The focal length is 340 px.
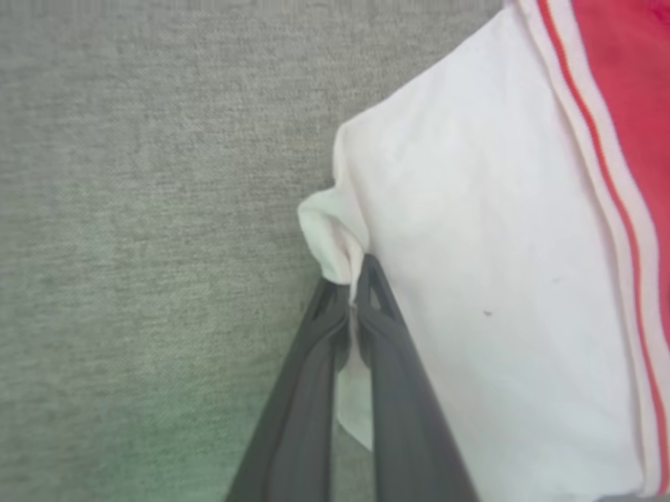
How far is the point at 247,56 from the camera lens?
0.098 metres

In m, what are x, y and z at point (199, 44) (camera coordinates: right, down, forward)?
(-0.039, -0.059, 0.098)

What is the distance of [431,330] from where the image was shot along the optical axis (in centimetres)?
9.9

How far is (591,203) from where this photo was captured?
10.1 cm

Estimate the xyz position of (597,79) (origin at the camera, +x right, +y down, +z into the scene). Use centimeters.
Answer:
(8.5, -5.6, 9.9)

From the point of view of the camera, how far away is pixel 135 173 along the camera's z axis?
95 mm

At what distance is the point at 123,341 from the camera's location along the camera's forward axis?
9.5 cm

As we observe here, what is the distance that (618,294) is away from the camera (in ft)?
0.332

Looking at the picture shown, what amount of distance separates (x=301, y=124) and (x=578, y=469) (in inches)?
5.39

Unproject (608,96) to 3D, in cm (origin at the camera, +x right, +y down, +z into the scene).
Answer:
(8.9, -5.1, 9.9)

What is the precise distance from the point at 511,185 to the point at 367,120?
0.049 metres

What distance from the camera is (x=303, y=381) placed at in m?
0.066

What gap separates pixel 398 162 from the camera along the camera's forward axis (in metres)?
0.098

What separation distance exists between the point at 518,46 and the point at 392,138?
5.3cm

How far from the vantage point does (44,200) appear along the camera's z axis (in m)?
0.094

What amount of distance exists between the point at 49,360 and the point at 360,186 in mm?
94

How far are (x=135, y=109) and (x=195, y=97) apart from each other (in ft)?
0.052

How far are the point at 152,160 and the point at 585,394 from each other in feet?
0.480
